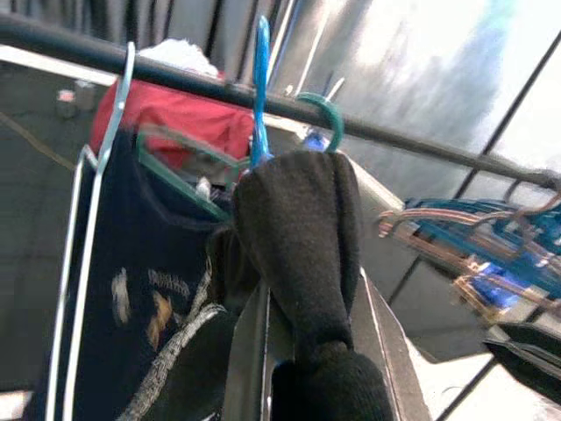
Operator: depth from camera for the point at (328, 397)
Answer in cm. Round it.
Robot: Maybe 6 cm.
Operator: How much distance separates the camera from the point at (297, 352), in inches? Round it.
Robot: Estimated at 3 in.
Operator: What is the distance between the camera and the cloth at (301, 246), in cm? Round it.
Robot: I'd estimate 7 cm.
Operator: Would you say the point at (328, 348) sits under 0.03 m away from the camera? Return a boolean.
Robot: false
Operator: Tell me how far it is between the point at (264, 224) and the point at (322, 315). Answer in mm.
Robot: 24 mm
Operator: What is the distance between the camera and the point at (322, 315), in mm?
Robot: I'd estimate 67 mm.
